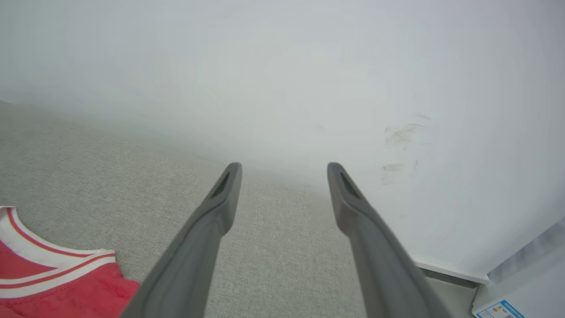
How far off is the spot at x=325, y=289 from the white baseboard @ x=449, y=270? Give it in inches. about 28 inches
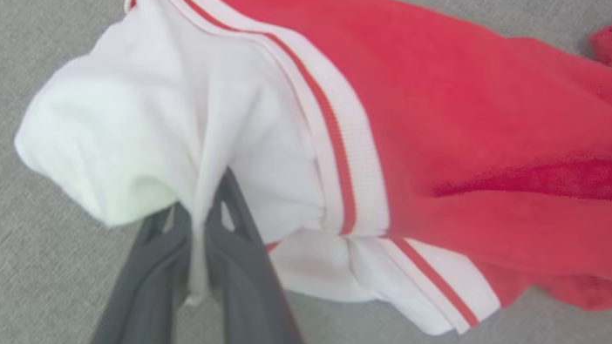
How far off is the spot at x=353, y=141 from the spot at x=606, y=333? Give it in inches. about 7 inches
